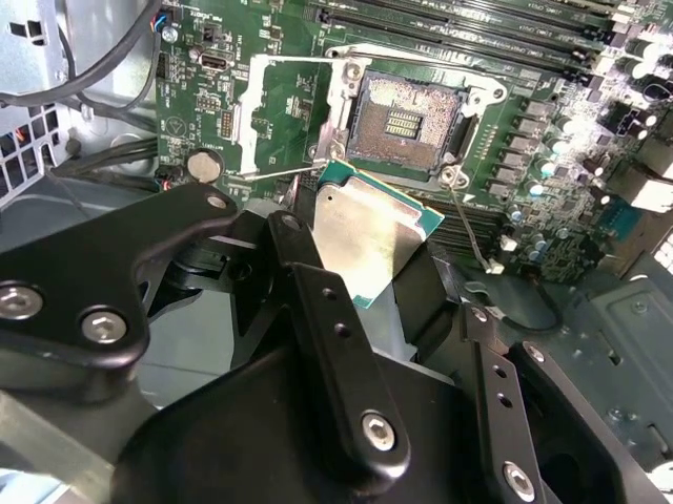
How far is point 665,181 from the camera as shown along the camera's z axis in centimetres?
23.2

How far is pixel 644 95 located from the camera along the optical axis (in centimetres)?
21.2

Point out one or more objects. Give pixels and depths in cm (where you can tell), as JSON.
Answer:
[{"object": "cpu cover", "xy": [296, 58], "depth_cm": 22.4}, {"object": "thin wire locking lever", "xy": [469, 229]}]

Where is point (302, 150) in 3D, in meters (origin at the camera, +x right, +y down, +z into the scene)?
(-0.020, -0.060, 0.255)

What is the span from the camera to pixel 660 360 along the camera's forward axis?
21.0 cm

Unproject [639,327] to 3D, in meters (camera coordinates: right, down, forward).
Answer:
(0.168, 0.043, 0.227)

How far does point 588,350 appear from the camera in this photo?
0.246 metres

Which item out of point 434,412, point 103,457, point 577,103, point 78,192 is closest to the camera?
point 103,457

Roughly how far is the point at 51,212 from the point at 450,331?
0.848 ft

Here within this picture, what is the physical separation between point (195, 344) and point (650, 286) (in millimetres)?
258

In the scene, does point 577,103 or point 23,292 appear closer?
point 23,292

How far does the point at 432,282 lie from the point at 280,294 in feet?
0.192

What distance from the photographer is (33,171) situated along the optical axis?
0.239m

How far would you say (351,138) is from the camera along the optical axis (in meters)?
0.245

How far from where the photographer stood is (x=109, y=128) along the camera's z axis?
0.267 meters

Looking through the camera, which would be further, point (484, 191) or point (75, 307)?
point (484, 191)

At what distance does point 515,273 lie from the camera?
305 millimetres

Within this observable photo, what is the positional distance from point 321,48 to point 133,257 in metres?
0.182
